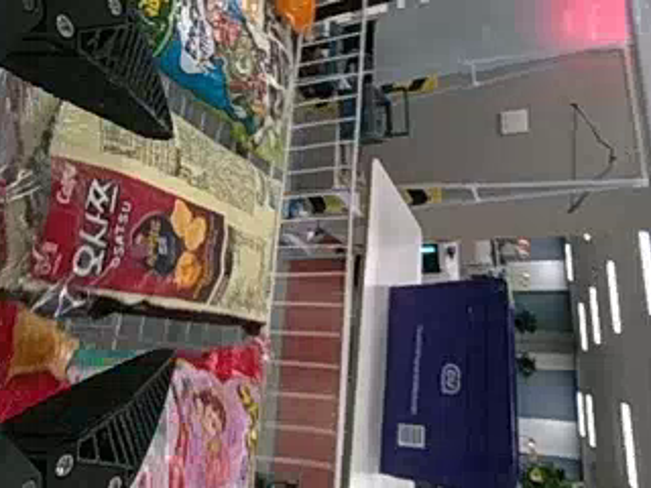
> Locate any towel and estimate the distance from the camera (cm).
I don't see any towel in this image.
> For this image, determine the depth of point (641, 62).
roughly 34.4 centimetres
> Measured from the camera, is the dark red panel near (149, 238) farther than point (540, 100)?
nope
